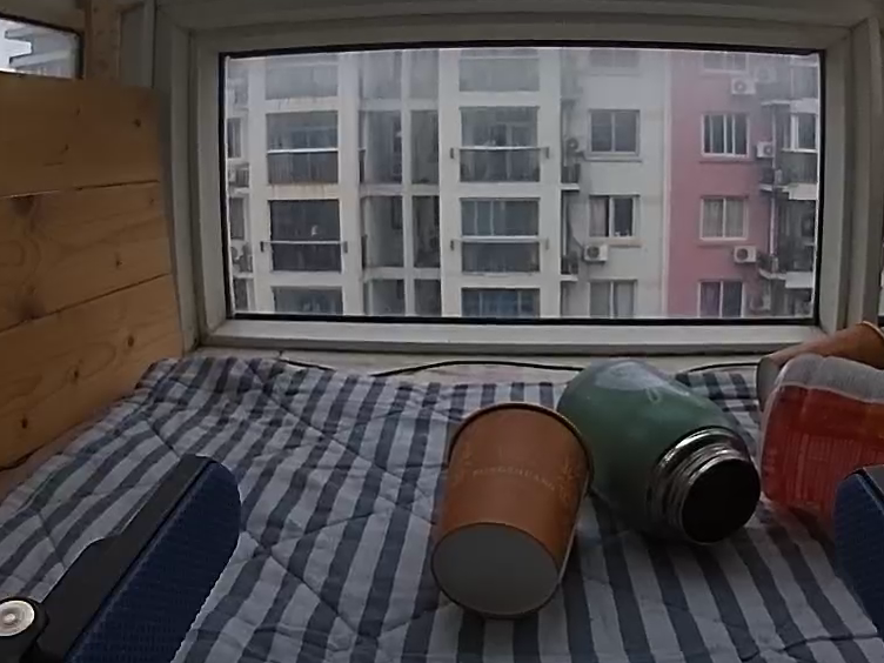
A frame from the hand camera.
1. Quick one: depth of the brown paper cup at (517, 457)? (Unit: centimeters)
30.9 cm
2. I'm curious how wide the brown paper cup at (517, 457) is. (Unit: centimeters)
5.7 cm
